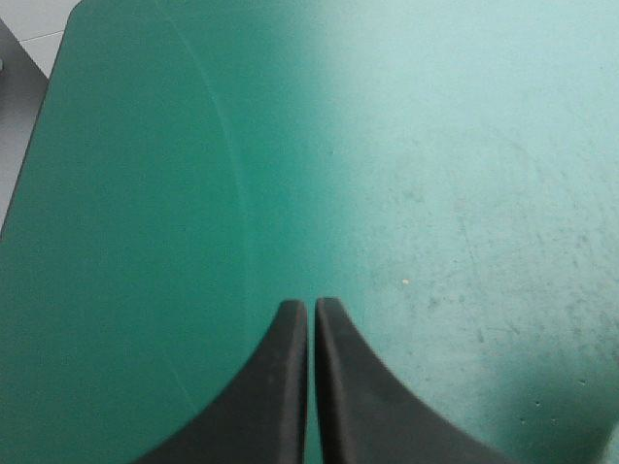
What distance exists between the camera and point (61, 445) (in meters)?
0.307

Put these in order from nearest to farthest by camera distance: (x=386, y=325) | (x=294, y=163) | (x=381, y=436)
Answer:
(x=381, y=436) < (x=386, y=325) < (x=294, y=163)

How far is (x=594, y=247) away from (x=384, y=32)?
259mm

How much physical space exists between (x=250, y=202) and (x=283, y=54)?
0.163 metres

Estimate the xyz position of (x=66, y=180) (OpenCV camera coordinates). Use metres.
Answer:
(-0.205, -0.044, 0.406)

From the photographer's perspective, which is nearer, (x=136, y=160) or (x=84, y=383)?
(x=84, y=383)

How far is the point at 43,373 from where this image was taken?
1.082 ft

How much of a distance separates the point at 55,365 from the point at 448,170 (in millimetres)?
312

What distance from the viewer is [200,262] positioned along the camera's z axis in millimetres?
354

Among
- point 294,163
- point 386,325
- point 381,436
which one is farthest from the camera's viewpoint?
point 294,163

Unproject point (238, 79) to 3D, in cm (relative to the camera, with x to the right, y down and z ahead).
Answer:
(-6.6, -14.2, 43.8)

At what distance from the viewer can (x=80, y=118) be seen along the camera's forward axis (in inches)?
17.22

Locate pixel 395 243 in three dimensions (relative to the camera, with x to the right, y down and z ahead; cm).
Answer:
(6.2, 0.8, 34.4)

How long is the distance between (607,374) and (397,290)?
0.129 metres

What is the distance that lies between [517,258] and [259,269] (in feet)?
0.580

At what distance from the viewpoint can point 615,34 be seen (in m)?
0.411

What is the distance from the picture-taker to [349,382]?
0.264 ft

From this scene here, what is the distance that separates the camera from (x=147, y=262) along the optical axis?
0.360 metres

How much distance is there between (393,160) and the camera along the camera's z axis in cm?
37.7

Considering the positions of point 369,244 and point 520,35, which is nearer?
point 369,244

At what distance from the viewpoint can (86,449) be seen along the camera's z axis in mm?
304

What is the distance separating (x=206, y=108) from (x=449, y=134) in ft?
0.693

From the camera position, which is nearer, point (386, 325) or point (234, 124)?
point (386, 325)
